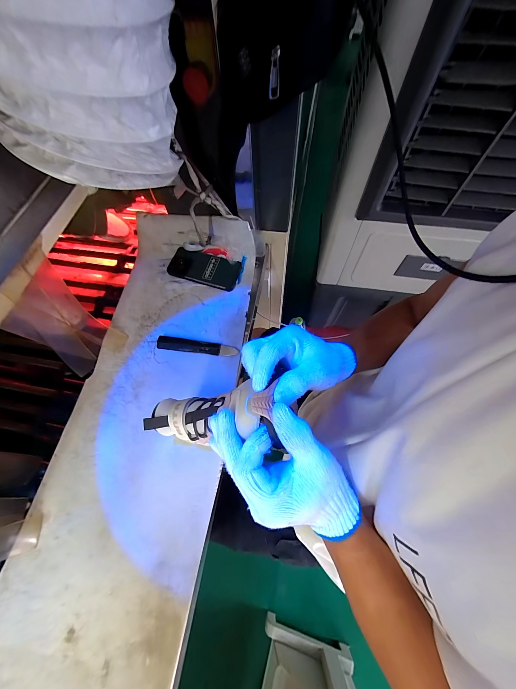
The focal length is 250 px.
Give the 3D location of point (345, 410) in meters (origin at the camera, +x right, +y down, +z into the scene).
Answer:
(0.126, 0.094, 0.360)

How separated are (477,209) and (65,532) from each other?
3.264 ft

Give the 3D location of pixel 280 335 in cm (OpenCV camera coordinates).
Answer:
(2.7, -1.1, 29.9)

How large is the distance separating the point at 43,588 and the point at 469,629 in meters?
0.538

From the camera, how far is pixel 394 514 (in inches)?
8.64

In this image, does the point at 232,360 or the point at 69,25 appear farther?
the point at 232,360

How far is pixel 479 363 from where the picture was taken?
7.15 inches

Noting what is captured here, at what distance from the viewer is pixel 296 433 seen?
0.780 feet

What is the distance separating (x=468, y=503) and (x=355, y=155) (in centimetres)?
60.5

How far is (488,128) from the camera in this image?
425 millimetres

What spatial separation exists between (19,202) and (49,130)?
0.142 m

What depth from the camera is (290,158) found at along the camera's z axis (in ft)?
1.536

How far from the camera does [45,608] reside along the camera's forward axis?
14.38 inches

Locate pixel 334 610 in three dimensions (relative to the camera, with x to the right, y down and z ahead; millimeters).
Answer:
(298, 1033, 970)

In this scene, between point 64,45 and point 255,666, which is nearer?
point 64,45

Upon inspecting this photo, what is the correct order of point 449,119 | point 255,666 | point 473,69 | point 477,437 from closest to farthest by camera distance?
point 477,437 < point 473,69 < point 449,119 < point 255,666

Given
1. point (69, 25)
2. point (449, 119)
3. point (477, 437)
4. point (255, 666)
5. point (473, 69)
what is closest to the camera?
point (477, 437)

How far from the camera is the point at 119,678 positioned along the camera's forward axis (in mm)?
337

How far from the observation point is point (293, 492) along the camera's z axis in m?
0.233

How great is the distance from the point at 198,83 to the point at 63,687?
2.803 feet

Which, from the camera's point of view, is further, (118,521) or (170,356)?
(170,356)

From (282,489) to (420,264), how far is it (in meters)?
0.757

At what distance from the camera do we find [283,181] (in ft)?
1.714
